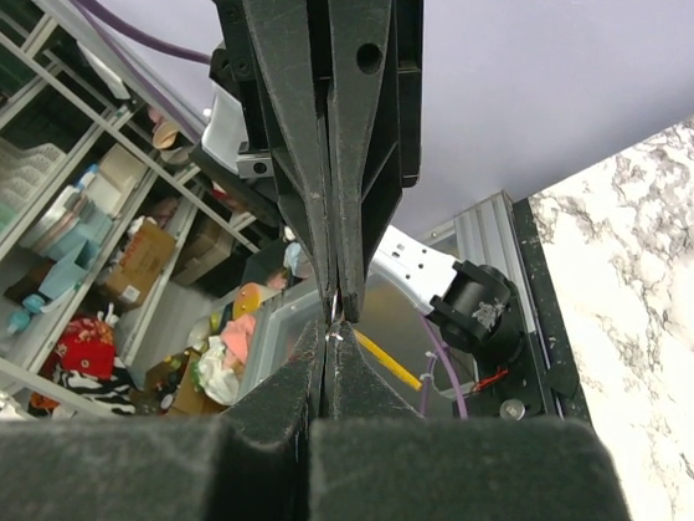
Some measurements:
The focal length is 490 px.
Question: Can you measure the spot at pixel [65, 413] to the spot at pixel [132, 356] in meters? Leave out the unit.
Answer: 0.32

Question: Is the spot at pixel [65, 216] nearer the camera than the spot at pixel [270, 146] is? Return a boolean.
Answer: False

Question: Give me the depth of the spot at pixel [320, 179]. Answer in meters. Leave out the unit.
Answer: 0.15

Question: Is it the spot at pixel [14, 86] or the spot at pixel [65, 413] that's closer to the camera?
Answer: spot at pixel [65, 413]

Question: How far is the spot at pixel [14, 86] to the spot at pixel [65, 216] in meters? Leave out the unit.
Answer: 0.72

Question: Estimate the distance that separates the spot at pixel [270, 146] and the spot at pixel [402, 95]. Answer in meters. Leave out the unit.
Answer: 0.05

